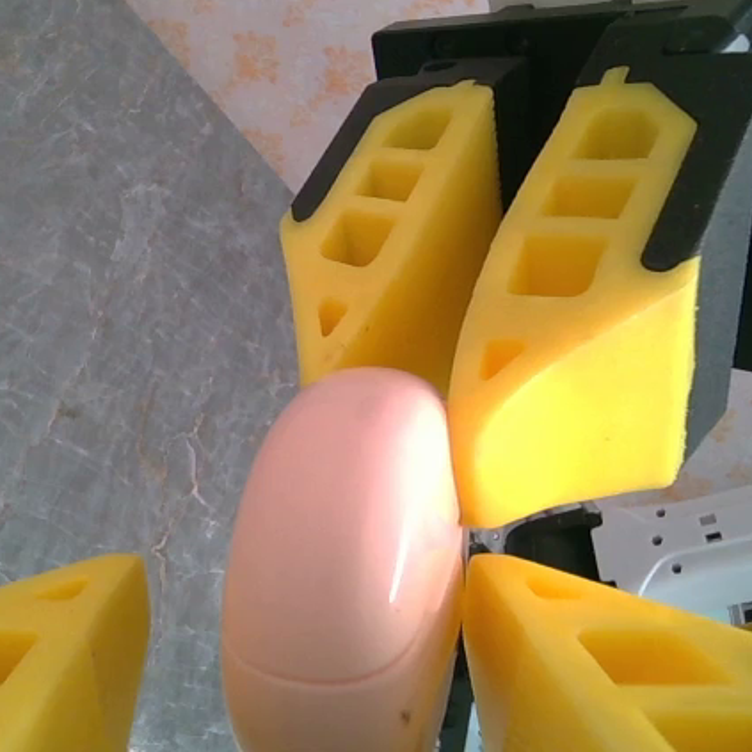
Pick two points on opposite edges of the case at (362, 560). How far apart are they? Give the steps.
Actual size ~ 2.7 cm
Edges: (228, 560), (463, 560)
Size in pixels = 463 - 228 = 235 px
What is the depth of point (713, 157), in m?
0.086
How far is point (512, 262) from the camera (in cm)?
9.0
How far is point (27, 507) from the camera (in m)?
0.353
